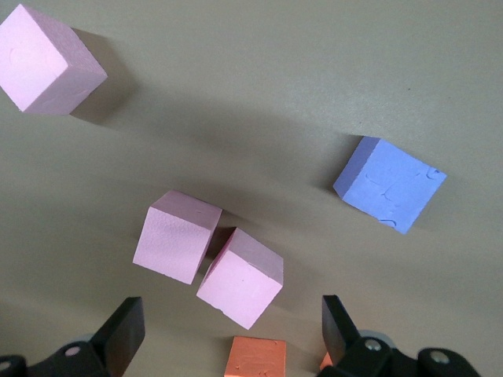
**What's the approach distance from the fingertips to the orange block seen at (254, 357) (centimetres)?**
Around 15.1 cm

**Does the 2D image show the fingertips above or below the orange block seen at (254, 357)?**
Above

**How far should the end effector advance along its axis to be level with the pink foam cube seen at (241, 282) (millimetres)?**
Around 113 mm

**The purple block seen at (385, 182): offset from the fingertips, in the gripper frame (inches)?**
Right by 4.7 in, then up by 2.2 in, then forward by 3.5 in

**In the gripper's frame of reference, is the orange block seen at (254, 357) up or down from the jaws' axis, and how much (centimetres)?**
Down by 14.3 cm

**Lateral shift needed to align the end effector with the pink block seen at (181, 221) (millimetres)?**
Left by 52 mm

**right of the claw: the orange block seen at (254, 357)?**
Yes

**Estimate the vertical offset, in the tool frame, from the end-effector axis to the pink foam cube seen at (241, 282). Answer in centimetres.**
Down by 3.9 cm

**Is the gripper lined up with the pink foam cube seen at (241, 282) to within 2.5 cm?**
No

